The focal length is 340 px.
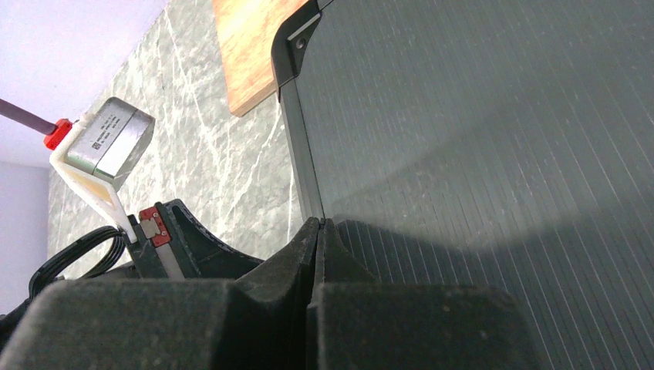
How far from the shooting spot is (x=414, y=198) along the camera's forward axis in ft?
0.430

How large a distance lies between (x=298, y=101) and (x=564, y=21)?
0.117 meters

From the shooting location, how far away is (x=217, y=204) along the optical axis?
37.2 cm

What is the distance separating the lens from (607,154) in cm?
9.7

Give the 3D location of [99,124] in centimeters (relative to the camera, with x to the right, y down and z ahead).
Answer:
(-11.7, -2.9, 16.5)

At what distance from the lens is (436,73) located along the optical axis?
5.20 inches

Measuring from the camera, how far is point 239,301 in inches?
1.44

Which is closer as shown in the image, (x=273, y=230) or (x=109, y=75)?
(x=273, y=230)

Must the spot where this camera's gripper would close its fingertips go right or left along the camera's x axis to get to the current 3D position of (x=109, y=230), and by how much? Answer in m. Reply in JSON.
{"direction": "left", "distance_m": 0.105}

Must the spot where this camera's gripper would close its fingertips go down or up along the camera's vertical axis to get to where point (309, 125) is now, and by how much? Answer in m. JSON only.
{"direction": "up", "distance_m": 0.048}

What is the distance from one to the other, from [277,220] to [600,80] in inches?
10.23

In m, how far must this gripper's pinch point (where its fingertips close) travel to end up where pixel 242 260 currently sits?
0.077

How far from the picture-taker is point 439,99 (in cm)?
13.0

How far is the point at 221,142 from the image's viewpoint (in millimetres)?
381

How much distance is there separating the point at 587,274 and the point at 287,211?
0.790ft

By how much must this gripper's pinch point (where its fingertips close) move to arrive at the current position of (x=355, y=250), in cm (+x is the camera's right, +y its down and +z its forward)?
(1.5, 1.0, -0.5)

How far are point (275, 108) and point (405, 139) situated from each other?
22.3 centimetres

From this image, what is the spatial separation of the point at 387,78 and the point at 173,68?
0.429 m

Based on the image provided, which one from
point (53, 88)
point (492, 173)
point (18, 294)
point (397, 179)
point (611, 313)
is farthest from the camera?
point (18, 294)

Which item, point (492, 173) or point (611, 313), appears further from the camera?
point (492, 173)

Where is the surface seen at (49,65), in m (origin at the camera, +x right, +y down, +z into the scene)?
(-0.475, -0.198, 0.554)

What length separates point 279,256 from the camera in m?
0.098

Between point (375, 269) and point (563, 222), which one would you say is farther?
point (375, 269)

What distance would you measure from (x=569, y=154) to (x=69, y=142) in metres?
0.206

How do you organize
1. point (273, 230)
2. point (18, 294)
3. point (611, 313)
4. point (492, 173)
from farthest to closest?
point (18, 294) → point (273, 230) → point (492, 173) → point (611, 313)

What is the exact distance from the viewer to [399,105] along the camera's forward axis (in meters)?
0.141

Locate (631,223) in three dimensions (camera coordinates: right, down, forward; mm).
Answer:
(83, 11, 93)
